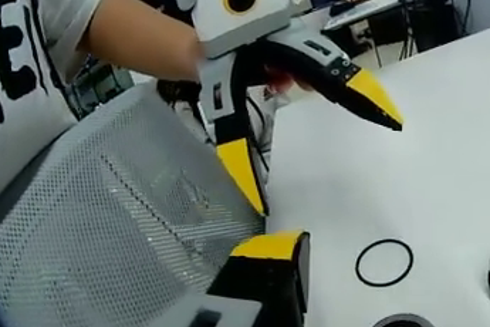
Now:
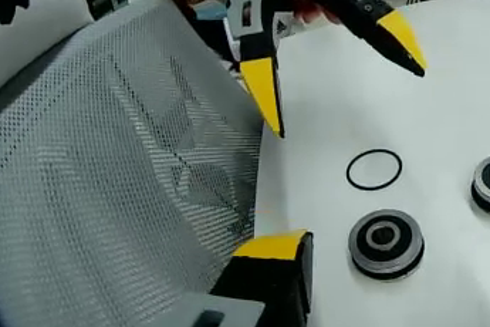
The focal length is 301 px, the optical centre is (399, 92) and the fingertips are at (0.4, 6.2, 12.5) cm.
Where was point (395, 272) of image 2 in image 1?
out of view
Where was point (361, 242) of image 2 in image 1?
out of view
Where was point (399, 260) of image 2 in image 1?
out of view
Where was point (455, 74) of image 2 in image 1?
[451, 131]
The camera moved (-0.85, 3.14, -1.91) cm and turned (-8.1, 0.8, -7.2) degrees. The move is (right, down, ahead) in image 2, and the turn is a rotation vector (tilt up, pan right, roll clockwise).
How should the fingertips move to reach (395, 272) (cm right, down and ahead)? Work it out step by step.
In image 1: out of view, so can't triangulate
Estimated depth ≈ 13.8 cm
Right of the camera ≈ -0.2 cm
Down from the camera ≈ 9.4 cm
Offset = (right, down, depth) − fingertips = (-0.2, 9.4, 13.8) − (0.4, 6.2, 12.5) = (-0.6, 3.2, 1.3) cm
Is that point where the fingertips would close? no
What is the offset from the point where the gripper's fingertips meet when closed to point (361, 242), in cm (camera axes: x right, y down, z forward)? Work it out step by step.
In image 1: out of view, so can't triangulate
Estimated depth ≈ 15.0 cm
Right of the camera ≈ -2.1 cm
Down from the camera ≈ 8.2 cm
Offset = (right, down, depth) − fingertips = (-2.1, 8.2, 15.0) − (0.4, 6.2, 12.5) = (-2.5, 2.0, 2.5) cm
Is that point where the fingertips would close? no
